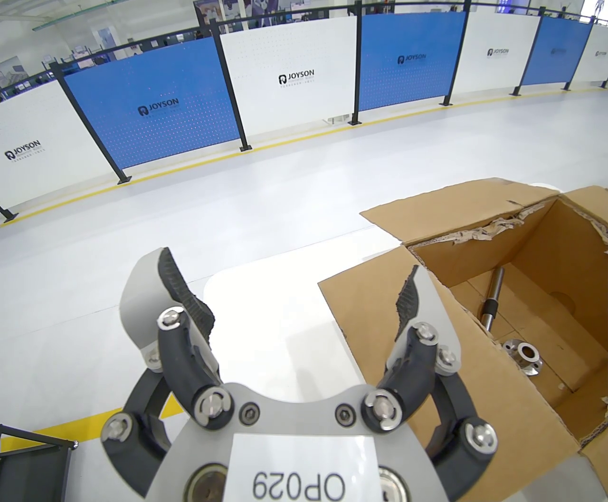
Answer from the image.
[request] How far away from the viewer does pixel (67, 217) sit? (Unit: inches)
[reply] 80.0
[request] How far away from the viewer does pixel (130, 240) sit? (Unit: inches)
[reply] 66.6
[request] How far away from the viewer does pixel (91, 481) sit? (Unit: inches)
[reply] 29.7
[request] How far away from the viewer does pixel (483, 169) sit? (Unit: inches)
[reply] 74.0
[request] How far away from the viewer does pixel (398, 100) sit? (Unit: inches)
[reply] 111.0
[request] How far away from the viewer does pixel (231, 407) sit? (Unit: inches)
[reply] 2.2
